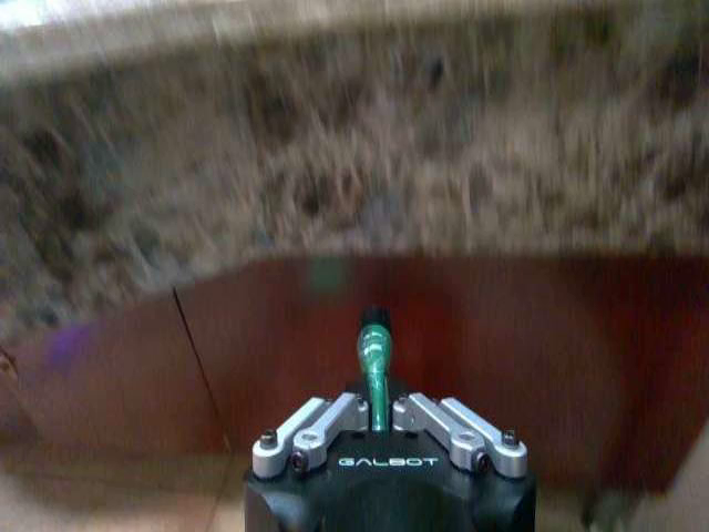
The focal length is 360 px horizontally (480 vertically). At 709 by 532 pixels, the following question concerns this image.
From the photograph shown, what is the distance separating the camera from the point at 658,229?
35.9 cm

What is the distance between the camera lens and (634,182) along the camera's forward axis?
0.339 metres

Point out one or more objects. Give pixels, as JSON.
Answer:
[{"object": "small dark green stick", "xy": [373, 353]}]

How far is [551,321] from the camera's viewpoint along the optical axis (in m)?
0.371

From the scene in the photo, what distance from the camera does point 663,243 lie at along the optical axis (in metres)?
0.364

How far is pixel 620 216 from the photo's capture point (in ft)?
1.172

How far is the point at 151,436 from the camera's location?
2.194ft

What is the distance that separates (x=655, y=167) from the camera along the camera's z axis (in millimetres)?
330

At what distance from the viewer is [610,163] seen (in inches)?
12.95
